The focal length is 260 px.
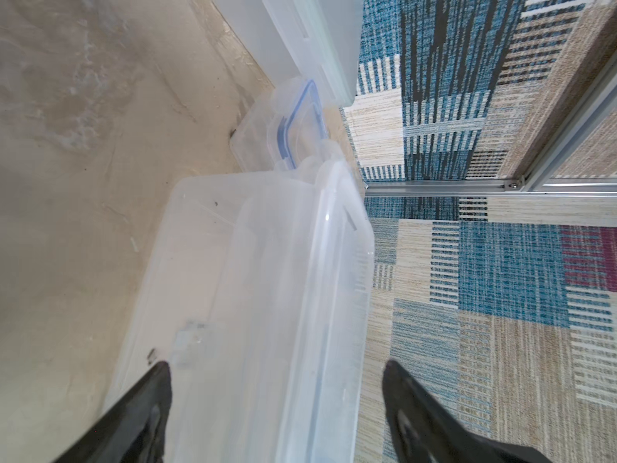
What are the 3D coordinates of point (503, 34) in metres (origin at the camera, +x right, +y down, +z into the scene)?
(0.269, -0.258, 0.389)

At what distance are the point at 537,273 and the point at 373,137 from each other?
474 millimetres

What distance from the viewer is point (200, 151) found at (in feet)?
0.580

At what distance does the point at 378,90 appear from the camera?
1.640 feet

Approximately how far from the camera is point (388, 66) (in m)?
0.453

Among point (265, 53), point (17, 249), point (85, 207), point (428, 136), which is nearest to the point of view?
point (17, 249)

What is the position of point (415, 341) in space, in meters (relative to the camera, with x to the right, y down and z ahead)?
(0.268, 0.261, 0.701)

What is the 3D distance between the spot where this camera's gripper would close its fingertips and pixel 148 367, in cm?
9.6

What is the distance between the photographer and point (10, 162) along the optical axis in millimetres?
86

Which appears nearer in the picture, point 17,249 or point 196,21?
point 17,249

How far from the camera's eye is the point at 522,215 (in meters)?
0.700

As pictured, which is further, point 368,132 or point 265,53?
point 368,132

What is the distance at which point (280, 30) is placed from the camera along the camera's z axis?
18.1cm

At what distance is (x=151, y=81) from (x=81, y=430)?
17.4 centimetres

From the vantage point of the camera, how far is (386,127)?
1.939 feet

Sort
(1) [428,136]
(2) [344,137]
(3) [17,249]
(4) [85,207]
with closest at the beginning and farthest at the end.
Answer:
(3) [17,249], (4) [85,207], (2) [344,137], (1) [428,136]

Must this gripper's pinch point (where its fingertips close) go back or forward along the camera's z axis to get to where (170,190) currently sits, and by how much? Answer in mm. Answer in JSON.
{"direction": "forward", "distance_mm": 59}

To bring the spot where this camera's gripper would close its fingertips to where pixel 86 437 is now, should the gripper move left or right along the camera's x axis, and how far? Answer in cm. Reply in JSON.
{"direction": "left", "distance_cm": 4.3}

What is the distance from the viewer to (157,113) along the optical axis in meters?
0.143

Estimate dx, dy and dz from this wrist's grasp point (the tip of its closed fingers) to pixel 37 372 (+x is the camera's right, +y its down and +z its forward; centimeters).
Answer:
(-10.2, 0.8, 0.1)

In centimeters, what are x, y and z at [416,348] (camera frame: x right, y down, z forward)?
(26.7, 27.6, 69.6)

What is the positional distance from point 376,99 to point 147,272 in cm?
51.5

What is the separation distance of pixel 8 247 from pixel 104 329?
0.055 m

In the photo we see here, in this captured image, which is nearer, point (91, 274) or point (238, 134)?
point (91, 274)

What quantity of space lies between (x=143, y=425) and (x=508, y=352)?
30.24 inches

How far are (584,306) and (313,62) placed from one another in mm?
749

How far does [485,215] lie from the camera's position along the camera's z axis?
72.7 cm
